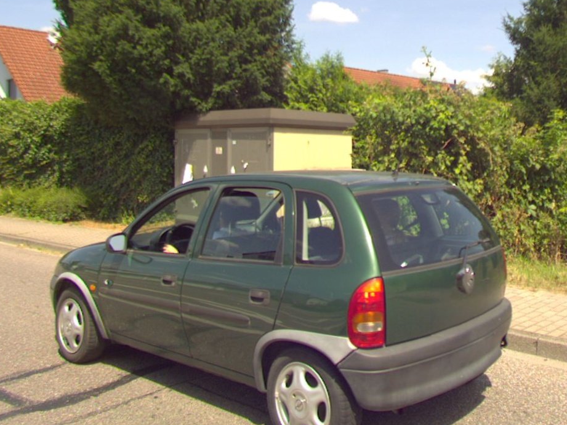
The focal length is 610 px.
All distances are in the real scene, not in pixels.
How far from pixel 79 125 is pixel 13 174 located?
3.81 m

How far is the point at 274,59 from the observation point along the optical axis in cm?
1233

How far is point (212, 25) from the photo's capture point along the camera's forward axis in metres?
11.5

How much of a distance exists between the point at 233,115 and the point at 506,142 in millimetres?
5135

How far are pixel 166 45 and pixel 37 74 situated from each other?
2154 cm

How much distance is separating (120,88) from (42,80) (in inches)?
802

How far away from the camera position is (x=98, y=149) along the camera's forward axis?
14.4 metres

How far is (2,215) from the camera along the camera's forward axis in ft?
56.7

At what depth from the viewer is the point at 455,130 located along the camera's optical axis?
7.77 meters

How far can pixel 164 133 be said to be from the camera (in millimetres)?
13023

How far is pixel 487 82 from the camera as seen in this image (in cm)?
2012

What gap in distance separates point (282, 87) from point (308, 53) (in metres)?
0.93

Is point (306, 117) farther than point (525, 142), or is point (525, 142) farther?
point (306, 117)

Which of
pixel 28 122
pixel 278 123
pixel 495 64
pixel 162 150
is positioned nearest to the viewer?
pixel 278 123

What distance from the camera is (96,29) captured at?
39.9ft

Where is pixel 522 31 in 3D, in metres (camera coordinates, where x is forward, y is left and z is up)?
(15.79, -6.55, 4.83)

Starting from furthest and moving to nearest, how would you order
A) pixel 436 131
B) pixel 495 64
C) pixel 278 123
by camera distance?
pixel 495 64
pixel 278 123
pixel 436 131

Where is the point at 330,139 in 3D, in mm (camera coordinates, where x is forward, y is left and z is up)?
(11712, -922, 1357)

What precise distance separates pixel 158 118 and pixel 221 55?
1.76m

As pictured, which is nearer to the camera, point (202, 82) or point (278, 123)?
point (278, 123)

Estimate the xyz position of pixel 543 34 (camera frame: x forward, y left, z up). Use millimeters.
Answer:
(13458, -6105, 4061)

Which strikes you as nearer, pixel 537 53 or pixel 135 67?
pixel 135 67

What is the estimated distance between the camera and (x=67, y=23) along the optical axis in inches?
529
